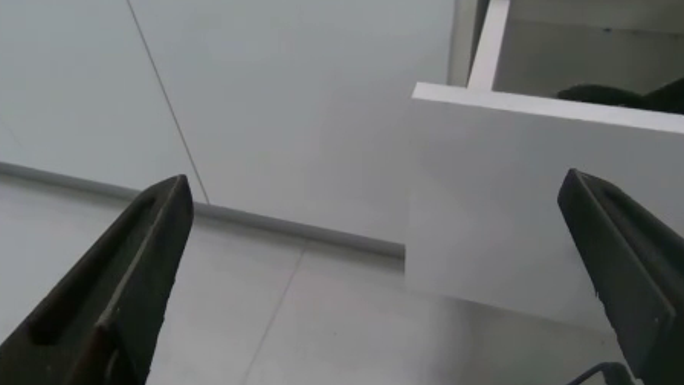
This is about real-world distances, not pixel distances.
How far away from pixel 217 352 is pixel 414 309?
313 millimetres

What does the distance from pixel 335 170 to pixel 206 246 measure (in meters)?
0.343

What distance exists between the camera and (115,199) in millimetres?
996

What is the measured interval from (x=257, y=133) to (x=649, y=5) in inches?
20.62

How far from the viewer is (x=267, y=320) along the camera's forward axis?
796 mm

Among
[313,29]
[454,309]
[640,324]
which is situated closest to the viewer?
[640,324]

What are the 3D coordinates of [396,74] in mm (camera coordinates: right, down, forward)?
(58, -130, 558)

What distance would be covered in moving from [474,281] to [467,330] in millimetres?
361

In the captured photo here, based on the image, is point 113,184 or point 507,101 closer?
point 507,101

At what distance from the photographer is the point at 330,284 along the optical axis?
0.830m

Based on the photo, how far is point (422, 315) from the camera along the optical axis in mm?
779

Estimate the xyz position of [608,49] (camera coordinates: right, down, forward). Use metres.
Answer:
(0.331, -0.178, 0.631)

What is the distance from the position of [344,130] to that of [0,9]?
0.487m

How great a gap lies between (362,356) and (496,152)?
0.500 m

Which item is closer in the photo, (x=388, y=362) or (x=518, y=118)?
(x=518, y=118)

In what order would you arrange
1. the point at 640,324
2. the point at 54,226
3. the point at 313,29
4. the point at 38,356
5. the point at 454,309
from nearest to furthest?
the point at 38,356
the point at 640,324
the point at 313,29
the point at 454,309
the point at 54,226

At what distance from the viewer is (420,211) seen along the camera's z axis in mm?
386

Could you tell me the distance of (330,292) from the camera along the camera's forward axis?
2.692ft

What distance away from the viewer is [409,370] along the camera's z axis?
722mm

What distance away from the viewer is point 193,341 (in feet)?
2.553

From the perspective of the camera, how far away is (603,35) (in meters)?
0.651

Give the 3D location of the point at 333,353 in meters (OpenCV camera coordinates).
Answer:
(-0.015, 0.242, 0.748)
